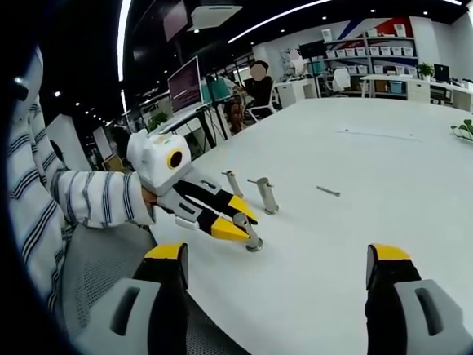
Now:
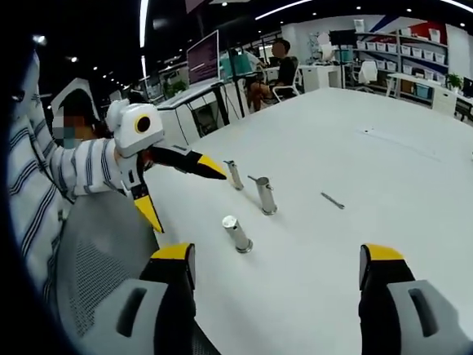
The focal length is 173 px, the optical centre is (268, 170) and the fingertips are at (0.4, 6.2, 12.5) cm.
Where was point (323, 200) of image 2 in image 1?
[320, 192]
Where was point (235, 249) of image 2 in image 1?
[246, 248]
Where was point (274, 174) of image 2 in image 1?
[270, 179]
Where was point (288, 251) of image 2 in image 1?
[296, 241]
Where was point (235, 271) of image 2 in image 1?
[247, 270]
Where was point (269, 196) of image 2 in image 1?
[270, 194]
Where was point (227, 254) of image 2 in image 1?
[238, 254]
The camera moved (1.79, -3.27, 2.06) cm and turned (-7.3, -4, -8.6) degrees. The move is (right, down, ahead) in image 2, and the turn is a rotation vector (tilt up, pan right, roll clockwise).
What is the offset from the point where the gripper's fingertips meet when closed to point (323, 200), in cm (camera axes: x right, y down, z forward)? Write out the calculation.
Same point in image 1: (320, 192)
Lens distortion: small
With the camera's turn undone = (320, 192) rotated by (7.3, 4, 8.6) degrees = (330, 179)
Disparity in y = 179 − 200 = -21 px
Pixels from centre = 179 − 170 = 9 px
Depth = (focal length × move down − pixels from centre × move ahead) / disparity = (173 × (-3.27) − 9 × 2.06) / (-21) = (-565.71 − 18.54) / (-21) = -584.25 / (-21) = 27.8 cm
Right of the camera ≈ 9.2 cm
Down from the camera ≈ 5.1 cm
Offset = (right, down, depth) − fingertips = (9.2, 5.1, 27.8) − (0.4, 6.2, 12.5) = (8.8, -1.1, 15.3) cm
Between the fingers? no
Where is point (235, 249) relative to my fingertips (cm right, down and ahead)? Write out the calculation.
Same point in image 1: (246, 248)
Lens distortion: small
With the camera's turn undone = (246, 248) rotated by (7.3, 4, 8.6) degrees = (250, 219)
Disparity in y = 219 − 249 = -30 px
Pixels from centre = 219 − 170 = 49 px
Depth = (focal length × move down − pixels from centre × move ahead) / disparity = (173 × (-3.27) − 49 × 2.06) / (-30) = (-565.71 − 100.94) / (-30) = -666.65 / (-30) = 22.2 cm
Right of the camera ≈ -4.7 cm
Down from the camera ≈ 11.1 cm
Offset = (right, down, depth) − fingertips = (-4.7, 11.1, 22.2) − (0.4, 6.2, 12.5) = (-5.1, 4.9, 9.7) cm
Between the fingers? no
